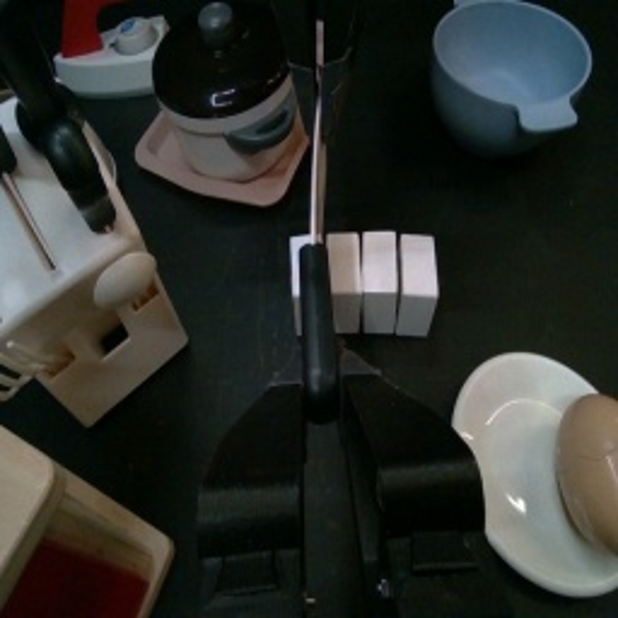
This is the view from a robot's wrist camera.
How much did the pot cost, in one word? Unknown
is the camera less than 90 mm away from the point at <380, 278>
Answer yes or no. No
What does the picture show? A black gripper holds a dark-handled utensil over a dark surface with toy-like kitchen items, including a lidded pot, a bowl, a utensil holder, white blocks and a plate with a brown rounded object.
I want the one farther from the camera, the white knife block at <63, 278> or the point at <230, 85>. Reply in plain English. Of the white knife block at <63, 278> and the point at <230, 85>, the one sitting further away is the point at <230, 85>.
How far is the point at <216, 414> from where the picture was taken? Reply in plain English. The point at <216, 414> lies at roughly 209 mm from the camera.
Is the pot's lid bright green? No, the pot's lid is black.
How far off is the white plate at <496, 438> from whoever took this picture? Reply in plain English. Along the camera's viewing axis, the white plate at <496, 438> is 192 mm out.
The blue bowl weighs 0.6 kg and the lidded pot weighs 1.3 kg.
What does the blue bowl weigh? 0.6 kg
